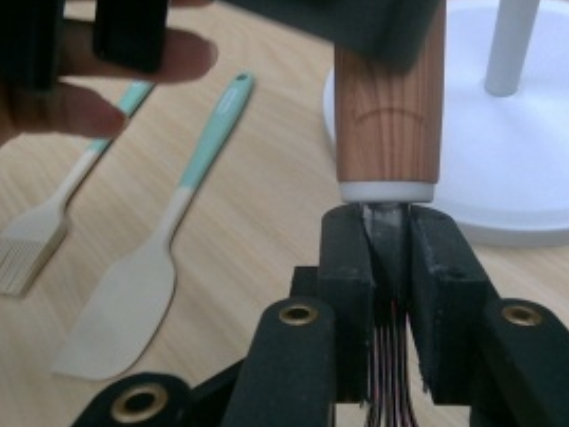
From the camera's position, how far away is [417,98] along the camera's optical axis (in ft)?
0.273

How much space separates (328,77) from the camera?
11.31 inches

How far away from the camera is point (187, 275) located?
23.3cm

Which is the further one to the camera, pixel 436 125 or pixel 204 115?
pixel 204 115

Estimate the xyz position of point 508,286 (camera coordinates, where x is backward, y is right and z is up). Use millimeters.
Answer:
(-191, 99, -32)

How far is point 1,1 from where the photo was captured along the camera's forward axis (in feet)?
0.323

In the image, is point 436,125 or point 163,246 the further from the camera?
point 163,246

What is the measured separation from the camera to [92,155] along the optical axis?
0.300 metres

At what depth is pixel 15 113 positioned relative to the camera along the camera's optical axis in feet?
0.495

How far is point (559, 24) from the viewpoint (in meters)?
0.275

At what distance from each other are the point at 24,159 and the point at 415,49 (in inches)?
11.87

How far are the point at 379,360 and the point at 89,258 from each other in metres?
0.205

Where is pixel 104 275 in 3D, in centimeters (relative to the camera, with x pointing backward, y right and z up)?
(-24.3, -8.9, -3.1)

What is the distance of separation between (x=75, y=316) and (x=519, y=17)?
0.259m

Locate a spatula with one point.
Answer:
(136,290)

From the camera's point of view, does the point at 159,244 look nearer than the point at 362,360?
No

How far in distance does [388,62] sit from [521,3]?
173 millimetres

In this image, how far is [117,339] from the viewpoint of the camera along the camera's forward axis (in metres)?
0.219
